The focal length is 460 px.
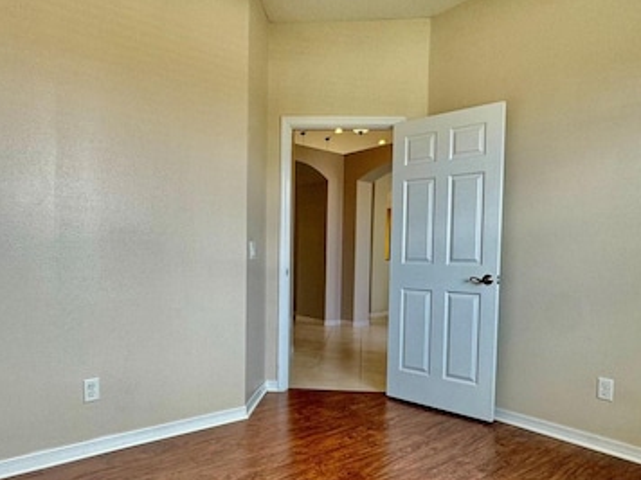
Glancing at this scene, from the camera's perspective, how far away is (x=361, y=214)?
7.36m

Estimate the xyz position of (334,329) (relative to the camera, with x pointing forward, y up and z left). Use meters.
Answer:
(6.71, -1.35, -0.20)

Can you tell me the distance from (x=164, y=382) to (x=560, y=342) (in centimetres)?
235

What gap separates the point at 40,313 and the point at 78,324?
0.18 m

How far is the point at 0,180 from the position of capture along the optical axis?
2145 millimetres

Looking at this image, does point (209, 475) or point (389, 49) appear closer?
point (209, 475)

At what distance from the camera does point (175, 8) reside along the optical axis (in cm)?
274

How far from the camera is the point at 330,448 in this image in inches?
96.8

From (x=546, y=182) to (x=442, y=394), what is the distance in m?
1.53

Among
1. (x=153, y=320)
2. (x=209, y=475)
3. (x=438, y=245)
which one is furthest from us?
(x=438, y=245)

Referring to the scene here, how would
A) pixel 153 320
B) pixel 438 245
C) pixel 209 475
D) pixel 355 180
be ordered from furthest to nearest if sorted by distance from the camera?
pixel 355 180
pixel 438 245
pixel 153 320
pixel 209 475

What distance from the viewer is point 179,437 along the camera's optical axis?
2596mm

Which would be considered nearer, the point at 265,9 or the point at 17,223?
the point at 17,223

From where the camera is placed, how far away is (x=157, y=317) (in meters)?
2.62

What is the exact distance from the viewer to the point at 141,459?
231cm

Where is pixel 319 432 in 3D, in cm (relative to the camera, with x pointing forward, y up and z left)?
(269, -117, 0)

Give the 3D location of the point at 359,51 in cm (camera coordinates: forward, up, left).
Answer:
(367, 141, -30)

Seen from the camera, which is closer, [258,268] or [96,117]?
[96,117]

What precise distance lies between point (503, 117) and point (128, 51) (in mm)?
2188

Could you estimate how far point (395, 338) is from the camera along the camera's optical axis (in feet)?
11.2

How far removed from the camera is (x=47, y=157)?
2275mm

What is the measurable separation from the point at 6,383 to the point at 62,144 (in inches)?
45.8

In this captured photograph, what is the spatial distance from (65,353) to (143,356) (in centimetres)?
39
